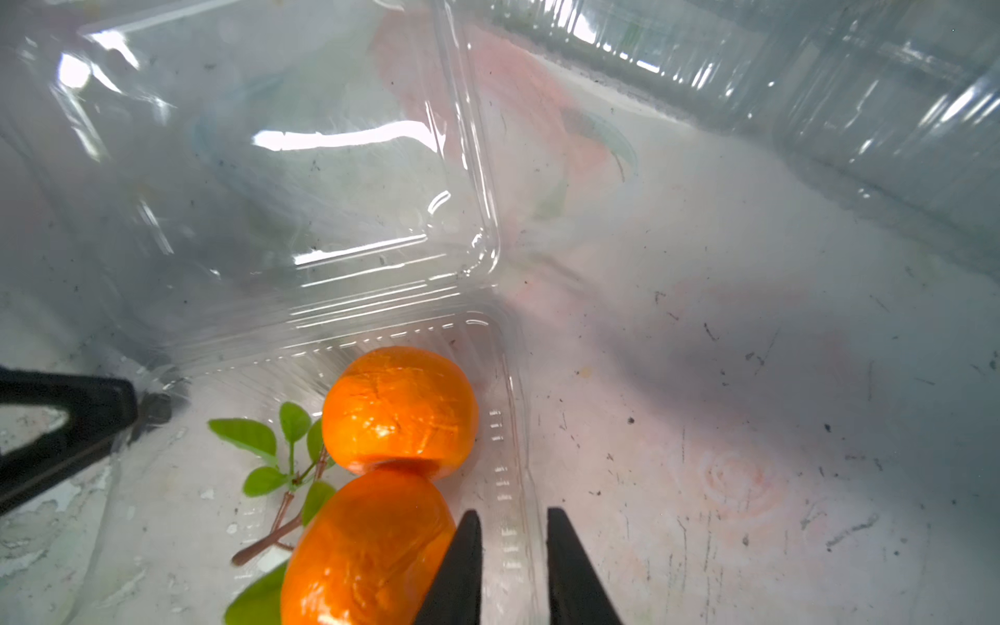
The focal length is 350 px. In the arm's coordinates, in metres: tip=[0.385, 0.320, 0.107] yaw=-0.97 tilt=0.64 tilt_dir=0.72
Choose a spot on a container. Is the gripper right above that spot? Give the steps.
Container: pixel (248, 148)
Where the gripper would land: (521, 457)
Gap right in the image: about -0.174 m
Gap up in the image: about 0.173 m
Image right, in the arm's axes = (cos(yaw), sin(yaw)) = (cos(-0.97), sin(-0.97)) = (0.565, -0.825)
Image up, in the arm's axes = (-sin(yaw), cos(yaw)) = (0.825, 0.565)
Move = gap right * image right + gap up * image up = -0.174 * (0.565, -0.825) + 0.173 * (0.825, 0.565) = (0.044, 0.241) m
Goal = tip + move = (0.385, 0.320) + (0.044, 0.241) = (0.429, 0.561) m
Distance to move = sqrt(0.044^2 + 0.241^2) = 0.245 m
Lined up (within 0.02 m)? 0.245 >= 0.02, so no
